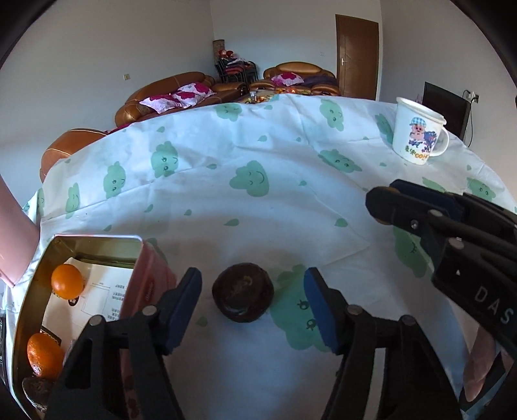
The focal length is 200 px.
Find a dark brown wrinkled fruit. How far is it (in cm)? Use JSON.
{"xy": [243, 290], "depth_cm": 11.3}
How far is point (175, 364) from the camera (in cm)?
9.9
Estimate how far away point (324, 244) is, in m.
0.157
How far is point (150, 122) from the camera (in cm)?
26.7
